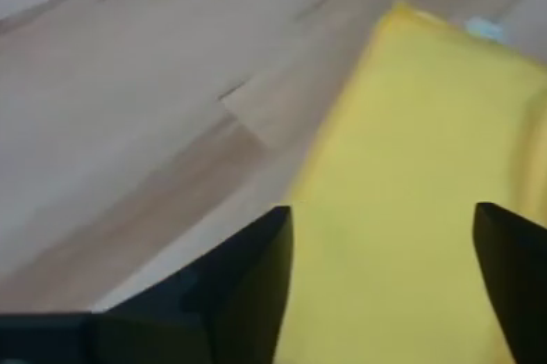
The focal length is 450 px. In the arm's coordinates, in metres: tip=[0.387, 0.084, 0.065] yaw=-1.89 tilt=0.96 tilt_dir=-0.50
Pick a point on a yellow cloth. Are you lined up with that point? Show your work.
Yellow cloth: pixel (501, 170)
Where the gripper would land if it went straight down: (324, 296)
Error right in the image ~ 0.084 m
Error up in the image ~ 0.062 m
Image right, in the arm's axes = (cos(yaw), sin(yaw)) = (cos(-1.89), sin(-1.89)) = (-0.314, -0.949)
Image up, in the arm's axes = (-sin(yaw), cos(yaw)) = (0.949, -0.314)
Move = error right * image right + error up * image up = 0.084 * (-0.314, -0.949) + 0.062 * (0.949, -0.314) = (0.032, -0.099) m
New position = tip + move = (0.387, 0.084) + (0.032, -0.099) = (0.419, -0.015) m
Length of the move = sqrt(0.032**2 + (-0.099)**2) = 0.104 m
Lined up (within 0.02 m)? 0.104 >= 0.02, so no
